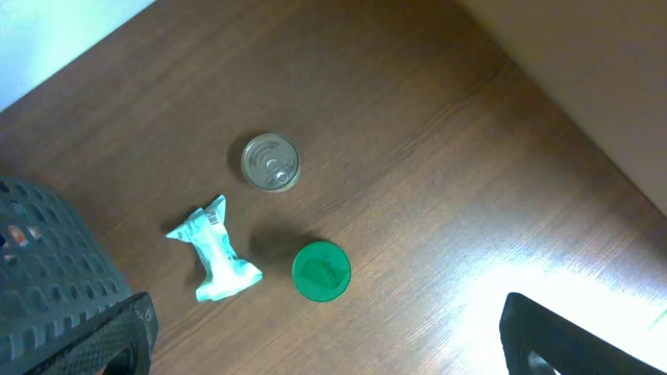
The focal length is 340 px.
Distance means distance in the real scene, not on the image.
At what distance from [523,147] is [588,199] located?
11.4cm

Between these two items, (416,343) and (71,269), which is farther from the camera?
(416,343)

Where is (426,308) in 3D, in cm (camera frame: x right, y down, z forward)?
(12.8, 16.2, 44.6)

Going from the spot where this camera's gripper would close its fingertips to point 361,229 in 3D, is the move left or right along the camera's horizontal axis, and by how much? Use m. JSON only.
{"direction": "right", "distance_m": 0.042}

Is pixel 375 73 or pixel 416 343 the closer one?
pixel 416 343

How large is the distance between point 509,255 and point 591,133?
21.2 centimetres

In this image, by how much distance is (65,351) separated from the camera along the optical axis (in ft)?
0.21

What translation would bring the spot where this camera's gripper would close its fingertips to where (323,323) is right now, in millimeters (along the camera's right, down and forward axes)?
(-9, 145, 347)

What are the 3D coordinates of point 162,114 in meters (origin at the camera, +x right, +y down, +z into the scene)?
(-0.239, -0.103, 0.479)

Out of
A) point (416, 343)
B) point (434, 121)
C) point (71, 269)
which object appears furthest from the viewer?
point (434, 121)

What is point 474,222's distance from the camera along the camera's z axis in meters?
0.46

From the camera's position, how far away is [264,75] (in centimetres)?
48.8

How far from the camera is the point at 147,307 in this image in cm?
9.1

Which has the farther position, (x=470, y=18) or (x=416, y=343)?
(x=470, y=18)

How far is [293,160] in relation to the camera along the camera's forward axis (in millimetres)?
438

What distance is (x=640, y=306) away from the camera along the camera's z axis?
449 mm

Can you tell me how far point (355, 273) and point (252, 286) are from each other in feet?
0.45

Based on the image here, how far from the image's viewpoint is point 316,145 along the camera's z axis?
0.47m

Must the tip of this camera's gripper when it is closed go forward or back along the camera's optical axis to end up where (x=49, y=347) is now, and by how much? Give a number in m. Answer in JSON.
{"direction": "back", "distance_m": 0.030}

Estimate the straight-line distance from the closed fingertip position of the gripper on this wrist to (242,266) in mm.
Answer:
350

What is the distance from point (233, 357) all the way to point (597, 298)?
49.0cm

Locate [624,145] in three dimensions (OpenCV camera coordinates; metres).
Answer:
(0.391, -0.055, 0.444)

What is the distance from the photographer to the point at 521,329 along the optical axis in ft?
0.28

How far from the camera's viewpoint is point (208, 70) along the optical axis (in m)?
0.49

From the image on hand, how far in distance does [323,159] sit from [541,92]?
1.096 feet

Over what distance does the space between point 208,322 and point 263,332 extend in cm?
7.2

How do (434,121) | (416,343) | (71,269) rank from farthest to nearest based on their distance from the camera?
(434,121)
(416,343)
(71,269)
